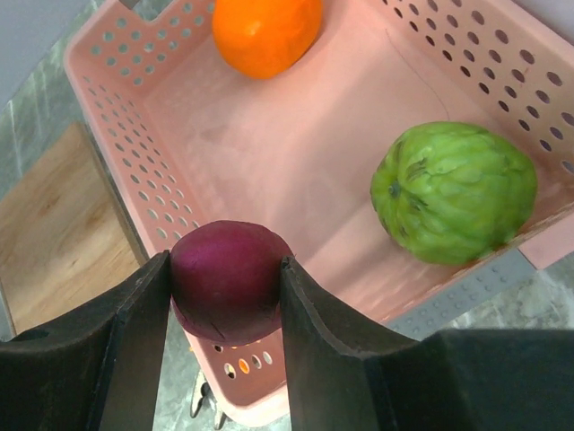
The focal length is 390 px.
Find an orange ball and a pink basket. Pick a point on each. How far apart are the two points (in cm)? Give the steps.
Orange ball: at (265, 30), depth ≈ 26.0 cm
Pink basket: at (234, 147), depth ≈ 30.9 cm
Offset in the image plane ≈ 7.3 cm
Depth offset = 30.9 − 26.0 = 4.9 cm
Distance = √(offset in the image plane² + depth offset²) = √(7.3² + 4.9²) = 8.8 cm
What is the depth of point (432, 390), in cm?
3.7
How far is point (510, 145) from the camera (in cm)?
17.7
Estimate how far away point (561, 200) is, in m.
0.206
